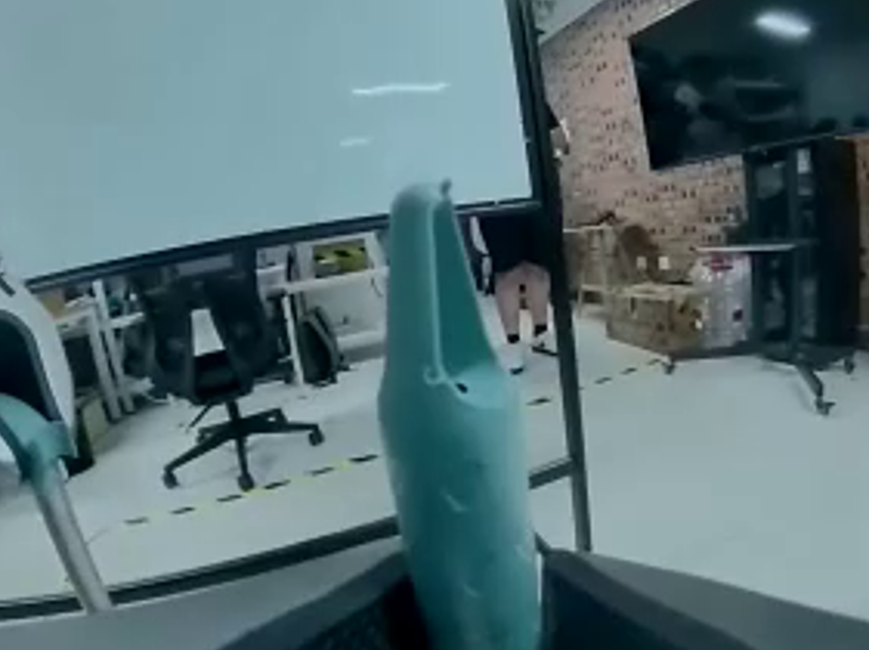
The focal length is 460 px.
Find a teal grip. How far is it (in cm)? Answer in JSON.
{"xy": [446, 407], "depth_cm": 7.4}
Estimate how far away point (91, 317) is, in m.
2.178
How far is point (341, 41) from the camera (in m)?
0.529
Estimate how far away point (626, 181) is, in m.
3.300
